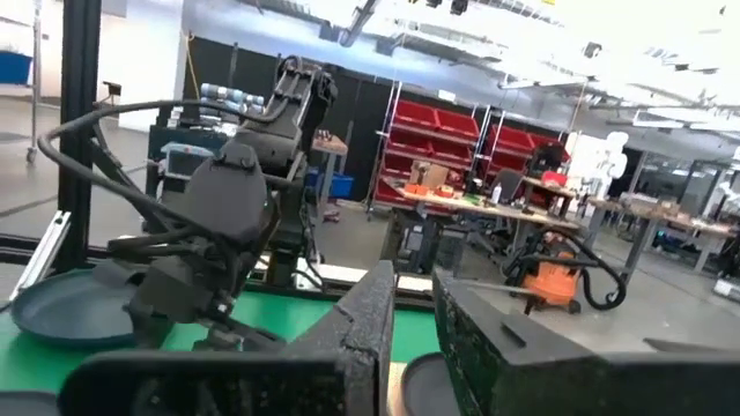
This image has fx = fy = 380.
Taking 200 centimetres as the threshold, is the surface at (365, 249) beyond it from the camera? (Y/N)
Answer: Y
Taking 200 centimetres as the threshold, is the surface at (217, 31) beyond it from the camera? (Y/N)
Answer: Y
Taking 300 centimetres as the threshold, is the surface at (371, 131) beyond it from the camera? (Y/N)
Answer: Y
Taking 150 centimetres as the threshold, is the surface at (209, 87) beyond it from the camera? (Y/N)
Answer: Y
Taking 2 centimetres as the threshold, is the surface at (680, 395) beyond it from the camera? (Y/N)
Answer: Y
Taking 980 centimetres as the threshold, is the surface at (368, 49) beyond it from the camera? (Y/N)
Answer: N
